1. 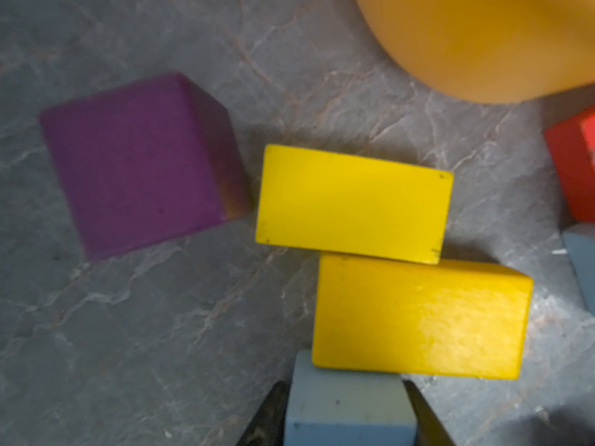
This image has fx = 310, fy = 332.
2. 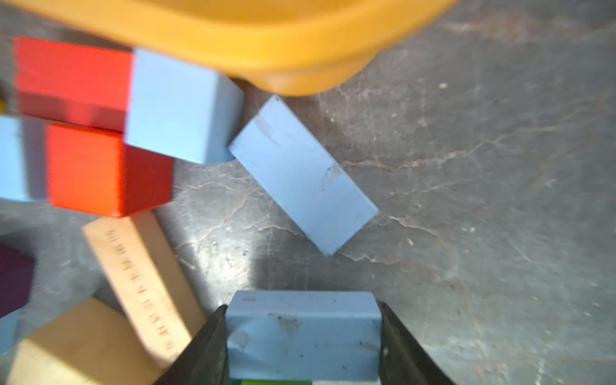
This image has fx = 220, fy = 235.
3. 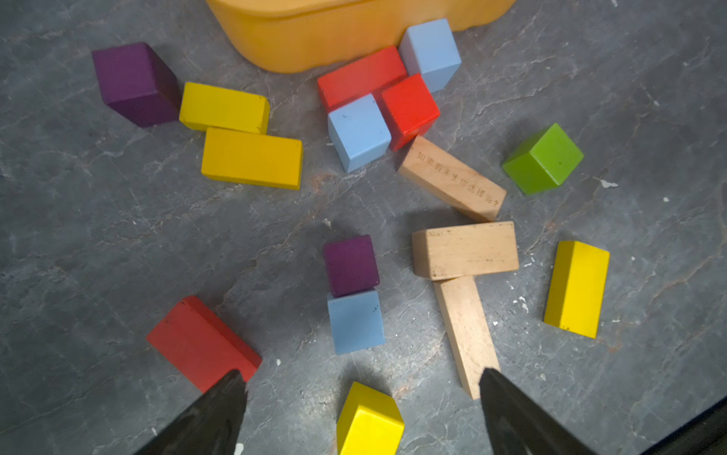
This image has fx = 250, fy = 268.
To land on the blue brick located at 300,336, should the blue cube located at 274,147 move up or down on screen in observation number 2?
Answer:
down
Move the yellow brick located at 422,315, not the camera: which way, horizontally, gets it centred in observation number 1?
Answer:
left
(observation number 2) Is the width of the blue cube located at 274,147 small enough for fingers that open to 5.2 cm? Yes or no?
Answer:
Yes.
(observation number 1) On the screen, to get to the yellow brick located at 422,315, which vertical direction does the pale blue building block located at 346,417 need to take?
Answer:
up
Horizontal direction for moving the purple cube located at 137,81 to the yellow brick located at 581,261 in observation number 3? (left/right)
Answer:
right
